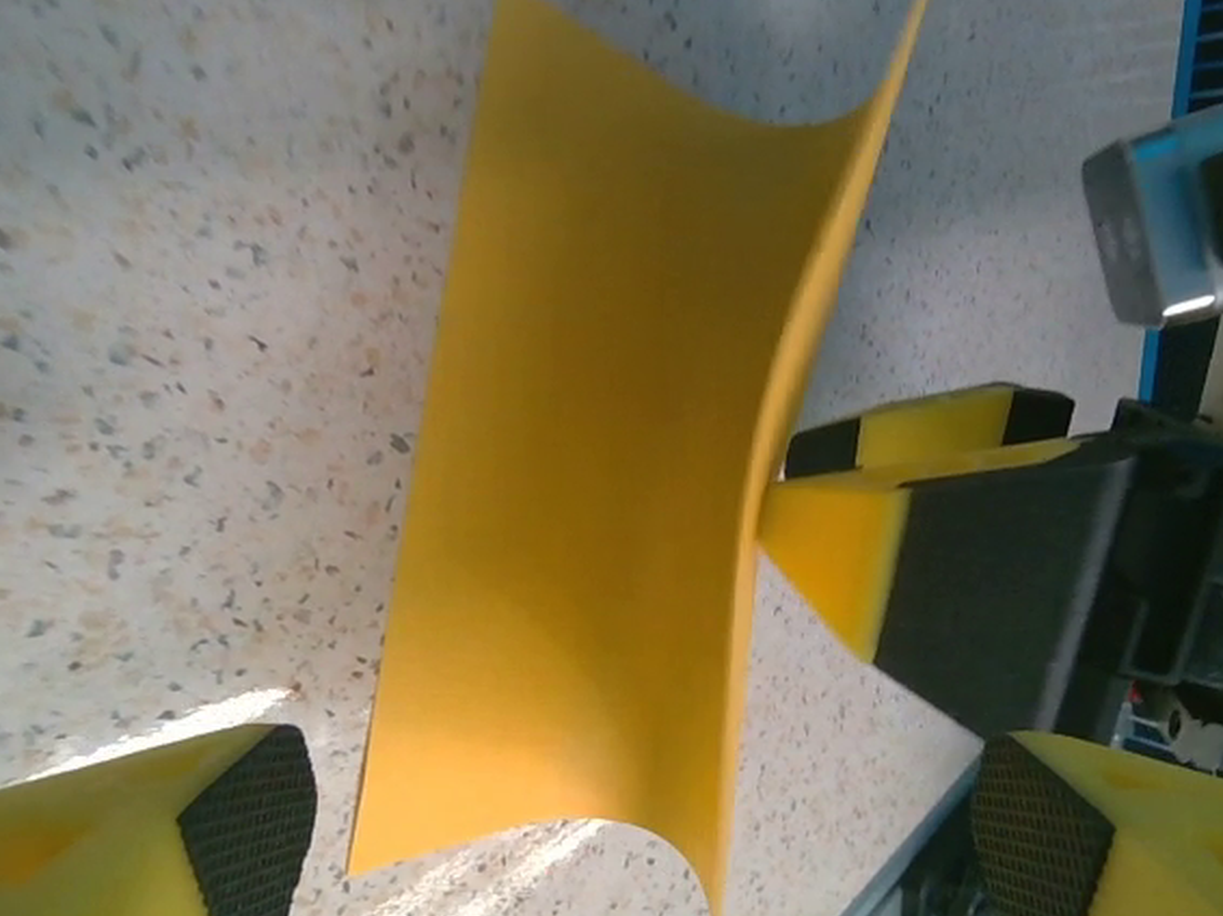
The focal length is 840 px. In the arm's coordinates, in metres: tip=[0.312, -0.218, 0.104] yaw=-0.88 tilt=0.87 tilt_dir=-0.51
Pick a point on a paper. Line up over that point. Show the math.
Paper: pixel (653, 243)
Going straight down, the gripper lands at: (273, 579)
Gap right in the picture ≈ 0.100 m
Gap up in the picture ≈ 0.065 m
Picture right, in the arm's axes = (cos(yaw), sin(yaw)) = (cos(-0.88), sin(-0.88)) = (0.637, -0.771)
Picture up, in the arm's axes = (-sin(yaw), cos(yaw)) = (0.771, 0.637)
Move = gap right × picture right + gap up × picture up = 0.100 × (0.637, -0.771) + 0.065 × (0.771, 0.637) = (0.114, -0.036) m
New position = tip + move = (0.312, -0.218) + (0.114, -0.036) = (0.426, -0.254) m
Distance to move = √(0.114² + (-0.036)²) = 0.120 m
Lined up before the move (within 0.02 m)? 0.120 ≥ 0.02, so no
